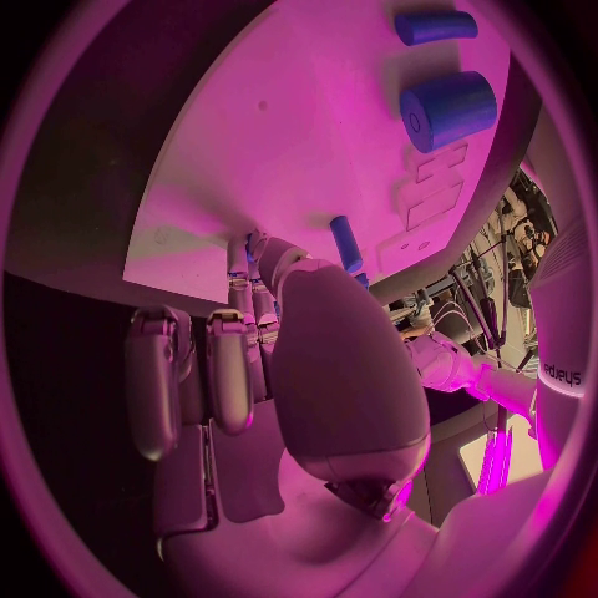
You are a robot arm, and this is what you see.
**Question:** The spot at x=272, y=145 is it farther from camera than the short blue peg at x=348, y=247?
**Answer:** No.

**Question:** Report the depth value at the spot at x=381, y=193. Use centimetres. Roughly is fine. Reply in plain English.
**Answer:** The distance between the lens and the spot at x=381, y=193 is 13 centimetres.

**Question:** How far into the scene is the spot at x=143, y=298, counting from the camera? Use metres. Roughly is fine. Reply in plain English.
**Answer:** From where the picture was taken, the spot at x=143, y=298 is about 0.18 metres away.

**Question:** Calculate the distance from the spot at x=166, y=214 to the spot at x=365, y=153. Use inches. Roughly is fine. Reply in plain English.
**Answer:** distance from the spot at x=166, y=214 to the spot at x=365, y=153 is roughly 6 inches

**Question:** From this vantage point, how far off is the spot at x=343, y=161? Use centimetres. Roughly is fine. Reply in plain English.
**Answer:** The camera is separated from the spot at x=343, y=161 by 10 centimetres.

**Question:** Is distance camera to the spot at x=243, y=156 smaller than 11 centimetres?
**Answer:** Yes.

